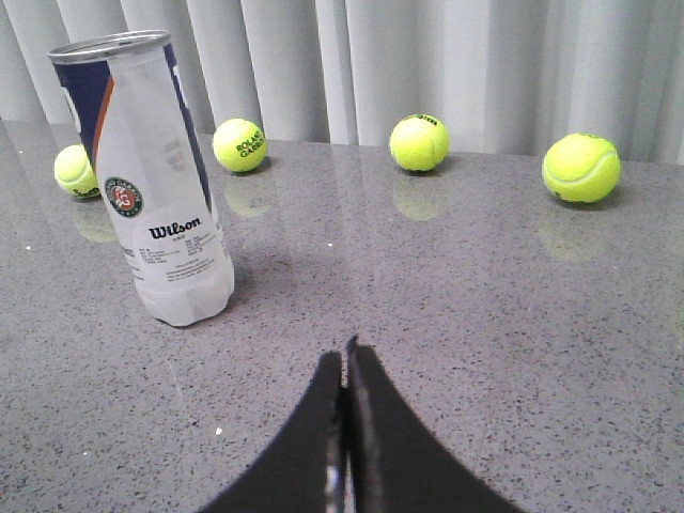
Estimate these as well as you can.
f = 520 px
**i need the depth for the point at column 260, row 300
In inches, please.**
17.1 in

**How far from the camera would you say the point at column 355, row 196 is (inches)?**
23.4 in

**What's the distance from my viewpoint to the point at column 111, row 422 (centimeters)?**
33.6 cm

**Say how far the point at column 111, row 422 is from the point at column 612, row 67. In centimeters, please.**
58.0 cm

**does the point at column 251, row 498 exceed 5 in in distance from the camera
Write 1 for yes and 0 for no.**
0

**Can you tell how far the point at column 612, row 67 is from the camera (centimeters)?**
56.9 cm

